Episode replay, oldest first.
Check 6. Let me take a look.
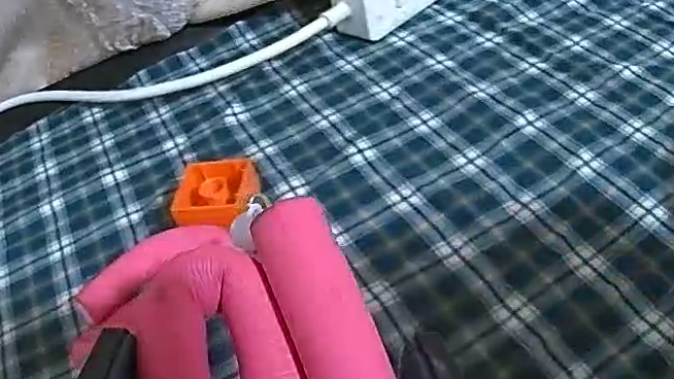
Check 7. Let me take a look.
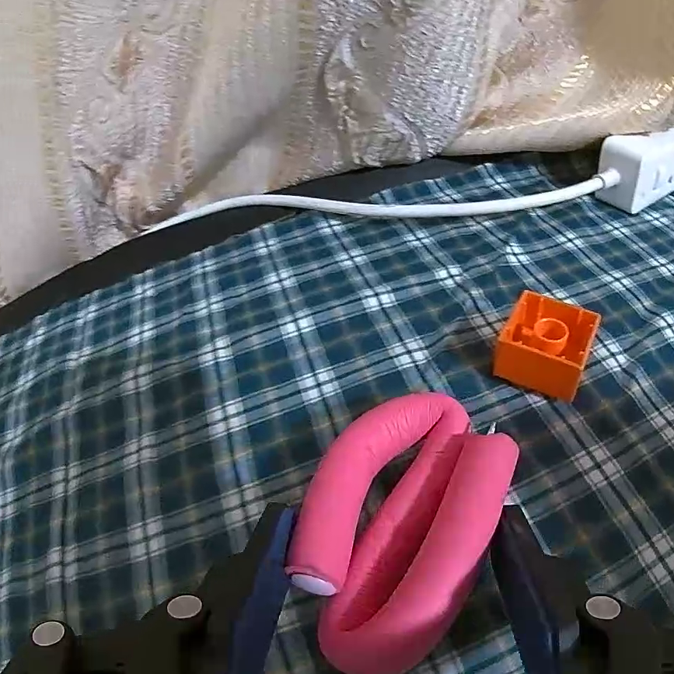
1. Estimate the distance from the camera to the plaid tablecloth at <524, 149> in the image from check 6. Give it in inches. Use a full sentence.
Along the camera's viewing axis, the plaid tablecloth at <524, 149> in the image from check 6 is 10.8 inches out.
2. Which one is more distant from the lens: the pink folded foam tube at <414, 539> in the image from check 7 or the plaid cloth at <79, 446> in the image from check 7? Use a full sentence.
Between the pink folded foam tube at <414, 539> in the image from check 7 and the plaid cloth at <79, 446> in the image from check 7, the one lying at greater depth is the plaid cloth.
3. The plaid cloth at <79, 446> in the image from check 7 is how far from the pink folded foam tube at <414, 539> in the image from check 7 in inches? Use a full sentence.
The 3D distance between the pink folded foam tube at <414, 539> in the image from check 7 and the plaid cloth at <79, 446> in the image from check 7 comes to 5.9 inches.
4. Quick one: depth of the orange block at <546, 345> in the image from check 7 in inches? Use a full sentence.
The image puts the orange block at <546, 345> in the image from check 7 at a depth of 6.4 inches.
